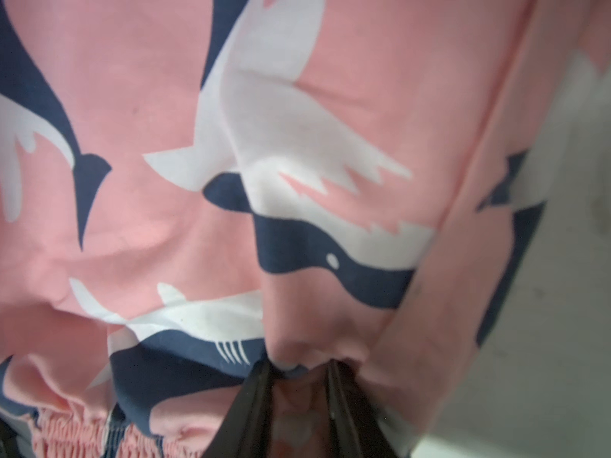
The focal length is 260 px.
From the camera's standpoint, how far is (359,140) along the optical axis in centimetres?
6.9

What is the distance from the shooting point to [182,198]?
0.302 feet

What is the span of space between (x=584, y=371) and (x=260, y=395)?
0.288ft

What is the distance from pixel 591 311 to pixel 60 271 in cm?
20.2

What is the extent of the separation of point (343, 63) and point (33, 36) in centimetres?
11.5

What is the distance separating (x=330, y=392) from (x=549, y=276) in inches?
2.82

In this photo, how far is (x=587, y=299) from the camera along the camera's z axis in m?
0.070

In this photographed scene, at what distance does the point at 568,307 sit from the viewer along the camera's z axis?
7.3 cm

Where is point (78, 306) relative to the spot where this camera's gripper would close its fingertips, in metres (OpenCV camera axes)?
(-0.110, -0.014, 0.028)

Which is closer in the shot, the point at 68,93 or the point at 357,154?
the point at 357,154

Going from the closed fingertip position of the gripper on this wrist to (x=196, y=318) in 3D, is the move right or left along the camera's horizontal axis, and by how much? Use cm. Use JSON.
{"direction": "left", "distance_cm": 4.3}

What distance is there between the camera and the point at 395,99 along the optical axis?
0.065 metres

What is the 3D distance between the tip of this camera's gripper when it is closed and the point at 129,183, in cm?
9.3

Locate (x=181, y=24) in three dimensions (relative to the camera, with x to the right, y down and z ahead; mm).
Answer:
(-37, -57, 74)

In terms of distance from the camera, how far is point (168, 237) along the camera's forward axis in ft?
0.319

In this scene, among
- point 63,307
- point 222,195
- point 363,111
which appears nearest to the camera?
point 363,111

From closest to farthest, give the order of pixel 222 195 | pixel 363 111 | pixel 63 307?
pixel 363 111, pixel 222 195, pixel 63 307

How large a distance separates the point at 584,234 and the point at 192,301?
127 mm

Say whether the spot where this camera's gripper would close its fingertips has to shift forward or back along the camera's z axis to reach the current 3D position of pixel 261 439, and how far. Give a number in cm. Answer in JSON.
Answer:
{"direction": "back", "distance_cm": 2.6}

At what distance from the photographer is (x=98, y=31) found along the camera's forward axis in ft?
0.267

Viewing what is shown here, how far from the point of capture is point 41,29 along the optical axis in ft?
0.286

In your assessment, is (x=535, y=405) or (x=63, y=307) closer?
(x=535, y=405)

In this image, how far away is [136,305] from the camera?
0.365 feet

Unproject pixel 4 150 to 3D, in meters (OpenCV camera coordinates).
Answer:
(-0.133, -0.032, 0.108)

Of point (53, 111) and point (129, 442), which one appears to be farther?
point (129, 442)

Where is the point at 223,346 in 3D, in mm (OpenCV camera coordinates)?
(-35, 46, 108)

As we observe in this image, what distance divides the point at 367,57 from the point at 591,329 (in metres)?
0.087
